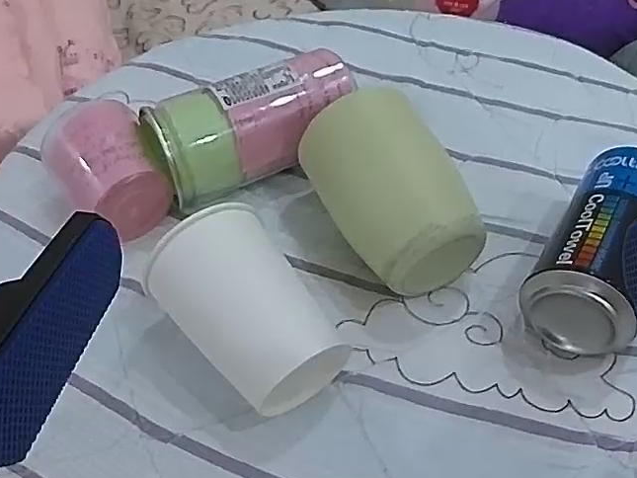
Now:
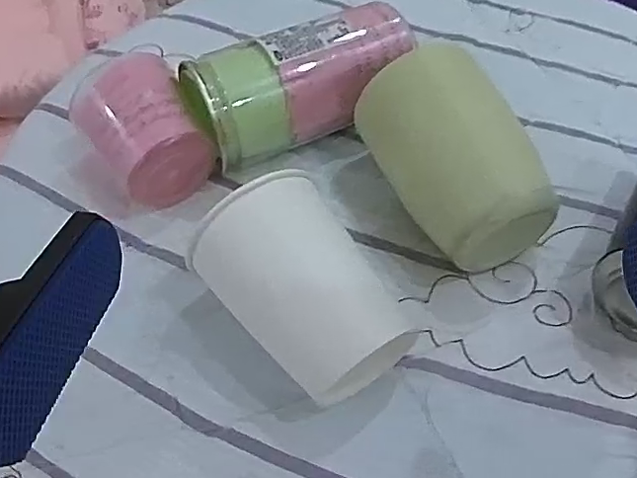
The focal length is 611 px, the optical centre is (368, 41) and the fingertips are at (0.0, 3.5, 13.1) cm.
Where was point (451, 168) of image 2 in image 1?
[383, 201]
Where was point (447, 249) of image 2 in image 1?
[382, 275]
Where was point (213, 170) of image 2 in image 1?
[171, 206]
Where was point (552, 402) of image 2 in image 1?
[482, 415]
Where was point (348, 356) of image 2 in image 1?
[280, 370]
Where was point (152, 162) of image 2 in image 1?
[114, 199]
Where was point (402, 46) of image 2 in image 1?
[342, 90]
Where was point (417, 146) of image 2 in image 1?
[352, 181]
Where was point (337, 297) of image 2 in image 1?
[273, 318]
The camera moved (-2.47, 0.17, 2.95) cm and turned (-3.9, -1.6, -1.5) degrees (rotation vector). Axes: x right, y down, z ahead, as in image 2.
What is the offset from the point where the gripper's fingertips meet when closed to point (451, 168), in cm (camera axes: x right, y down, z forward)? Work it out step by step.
In image 1: (383, 201)
Lens distortion: small
With the camera's turn undone = (383, 201) rotated by (3.9, 1.6, 1.5) degrees = (396, 158)
Disparity in x = 396 − 451 = -55 px
Pixels from centre = 396 − 368 = 28 px
Depth = (focal length × move right − pixels from centre × move ahead) ÷ disparity = (611 × (-2.47) − 28 × 2.95) ÷ (-55) = (-1509.17 − 82.6) ÷ (-55) = -1591.77 ÷ (-55) = 28.9 cm
Right of the camera ≈ 4.1 cm
Down from the camera ≈ 6.1 cm
From the fingertips = (right, down, depth) − fingertips = (4.1, 6.1, 28.9) − (0.0, 3.5, 13.1) = (4.1, 2.6, 15.8) cm
Is that point where the fingertips would close? no
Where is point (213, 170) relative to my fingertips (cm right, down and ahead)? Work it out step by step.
In image 1: (171, 206)
Lens distortion: too large to triangulate
Depth by eye ≈ 33.5 cm
Right of the camera ≈ -8.8 cm
Down from the camera ≈ 7.3 cm
From the fingertips = (right, down, depth) − fingertips = (-8.8, 7.3, 33.5) − (0.0, 3.5, 13.1) = (-8.8, 3.8, 20.4) cm
Is that point where the fingertips would close? no
